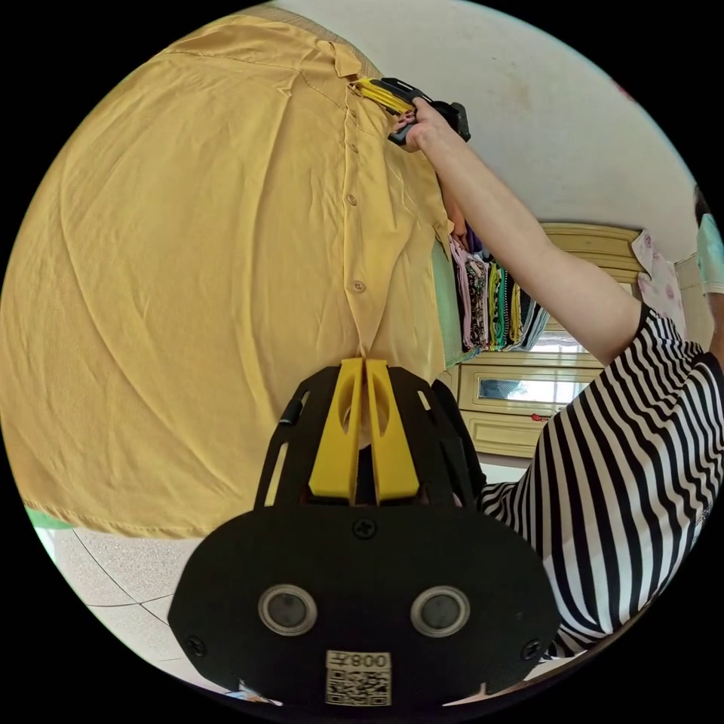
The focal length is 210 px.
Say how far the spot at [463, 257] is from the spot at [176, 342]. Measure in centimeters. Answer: 99.0 centimeters.
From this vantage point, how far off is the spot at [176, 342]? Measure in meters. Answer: 0.086 meters.
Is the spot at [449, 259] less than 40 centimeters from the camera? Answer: No.
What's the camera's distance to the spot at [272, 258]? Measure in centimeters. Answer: 13.7 centimeters.
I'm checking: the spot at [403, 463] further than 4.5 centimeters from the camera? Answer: Yes.
